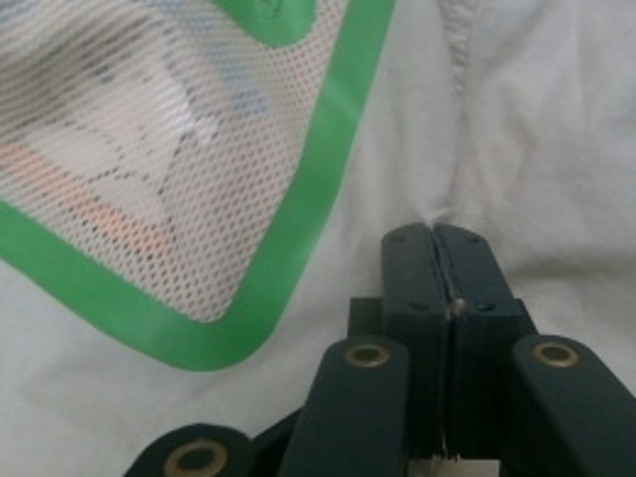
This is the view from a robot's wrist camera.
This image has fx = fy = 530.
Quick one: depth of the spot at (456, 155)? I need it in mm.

122 millimetres

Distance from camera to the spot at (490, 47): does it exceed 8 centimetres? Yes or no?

Yes

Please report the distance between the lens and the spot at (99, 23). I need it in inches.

4.0 inches

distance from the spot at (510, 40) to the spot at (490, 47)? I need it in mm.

6 millimetres

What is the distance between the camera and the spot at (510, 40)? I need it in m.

0.128 metres

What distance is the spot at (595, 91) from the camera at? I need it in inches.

4.8 inches

